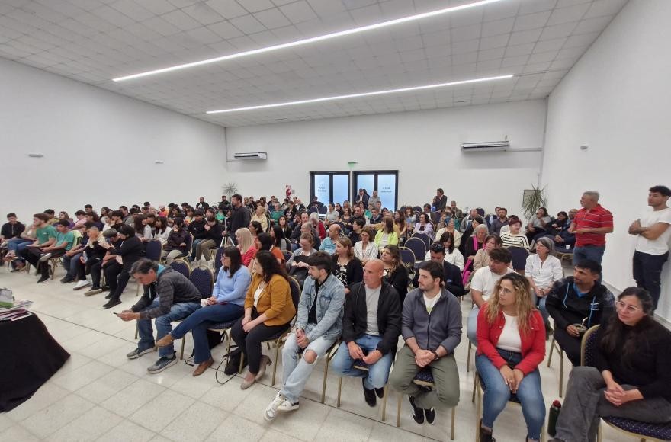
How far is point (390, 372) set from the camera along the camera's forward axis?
2281 mm

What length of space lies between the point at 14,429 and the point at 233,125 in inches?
505

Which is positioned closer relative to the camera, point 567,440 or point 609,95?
point 567,440

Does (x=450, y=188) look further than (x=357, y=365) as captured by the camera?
Yes

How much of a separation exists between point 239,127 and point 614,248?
1383 cm

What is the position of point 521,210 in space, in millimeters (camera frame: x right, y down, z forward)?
(6498, -360, 9656)

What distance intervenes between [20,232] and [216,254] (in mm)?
5247

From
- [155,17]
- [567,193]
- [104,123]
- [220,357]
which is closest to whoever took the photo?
[220,357]

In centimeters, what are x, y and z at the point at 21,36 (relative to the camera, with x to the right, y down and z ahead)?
(-626, -369, 551)

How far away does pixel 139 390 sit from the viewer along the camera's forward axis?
2.56 m

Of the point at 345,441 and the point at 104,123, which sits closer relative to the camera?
the point at 345,441

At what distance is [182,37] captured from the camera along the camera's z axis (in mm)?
5438

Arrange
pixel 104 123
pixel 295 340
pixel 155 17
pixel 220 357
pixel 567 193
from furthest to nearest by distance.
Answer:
1. pixel 104 123
2. pixel 567 193
3. pixel 155 17
4. pixel 220 357
5. pixel 295 340

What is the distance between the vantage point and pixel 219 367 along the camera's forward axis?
2.85 metres

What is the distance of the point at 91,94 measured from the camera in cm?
823

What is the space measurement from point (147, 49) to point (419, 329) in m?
7.56

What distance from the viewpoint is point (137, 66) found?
6898 mm

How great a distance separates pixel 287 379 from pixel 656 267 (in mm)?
4387

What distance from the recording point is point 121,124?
9.12m

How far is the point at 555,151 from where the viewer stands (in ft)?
25.6

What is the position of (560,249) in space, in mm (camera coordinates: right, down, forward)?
(4546, 579, 5586)

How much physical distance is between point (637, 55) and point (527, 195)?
6.06m

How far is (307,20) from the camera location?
4797mm
